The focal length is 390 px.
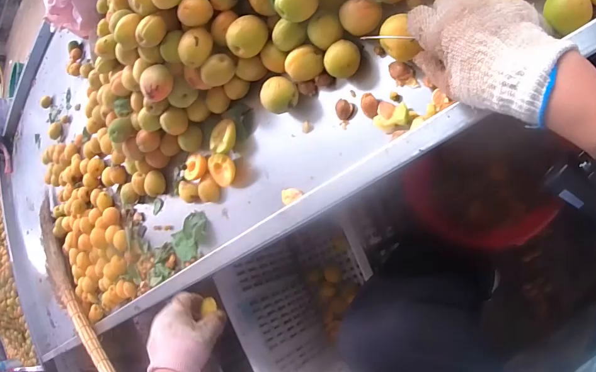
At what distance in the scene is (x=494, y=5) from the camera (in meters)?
0.23

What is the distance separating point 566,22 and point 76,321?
110.3cm

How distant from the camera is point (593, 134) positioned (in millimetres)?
189

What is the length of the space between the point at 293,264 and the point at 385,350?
60.2 centimetres

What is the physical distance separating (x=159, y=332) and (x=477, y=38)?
41.7cm

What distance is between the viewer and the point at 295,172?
487 mm

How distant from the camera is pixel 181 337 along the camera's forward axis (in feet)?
1.24

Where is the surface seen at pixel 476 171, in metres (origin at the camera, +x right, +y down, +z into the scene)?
(0.283, -0.022, 0.577)

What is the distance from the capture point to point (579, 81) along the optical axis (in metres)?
0.19

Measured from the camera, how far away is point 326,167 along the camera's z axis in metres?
0.46

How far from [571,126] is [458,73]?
87 millimetres

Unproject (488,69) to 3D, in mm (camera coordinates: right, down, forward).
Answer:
(123, -77, 226)

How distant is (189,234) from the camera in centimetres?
59.9

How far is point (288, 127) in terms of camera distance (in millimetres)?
490

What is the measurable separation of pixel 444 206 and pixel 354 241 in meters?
0.16

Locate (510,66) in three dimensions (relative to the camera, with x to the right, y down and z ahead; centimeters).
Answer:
(13.4, -7.7, 21.5)

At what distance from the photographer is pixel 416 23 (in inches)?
10.64
